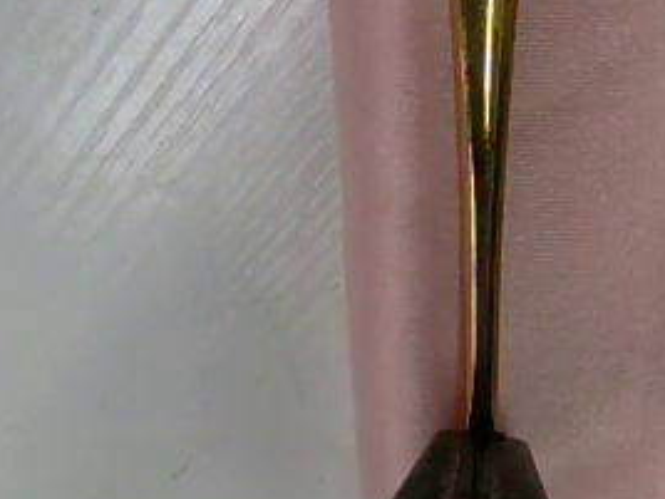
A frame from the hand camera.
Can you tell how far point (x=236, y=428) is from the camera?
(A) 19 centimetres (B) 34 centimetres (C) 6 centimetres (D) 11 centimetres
A
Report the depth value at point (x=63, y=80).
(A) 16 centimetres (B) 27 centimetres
A
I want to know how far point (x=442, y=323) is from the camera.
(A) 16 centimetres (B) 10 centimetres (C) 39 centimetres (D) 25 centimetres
A
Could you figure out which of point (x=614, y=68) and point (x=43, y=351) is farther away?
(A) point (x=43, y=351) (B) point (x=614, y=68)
A
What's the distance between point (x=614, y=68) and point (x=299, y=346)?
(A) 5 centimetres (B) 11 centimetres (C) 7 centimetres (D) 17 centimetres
C
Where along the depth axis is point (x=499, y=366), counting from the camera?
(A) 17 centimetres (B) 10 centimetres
A
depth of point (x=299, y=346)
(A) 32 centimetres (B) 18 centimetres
B
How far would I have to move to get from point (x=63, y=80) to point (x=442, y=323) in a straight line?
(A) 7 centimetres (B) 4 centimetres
A
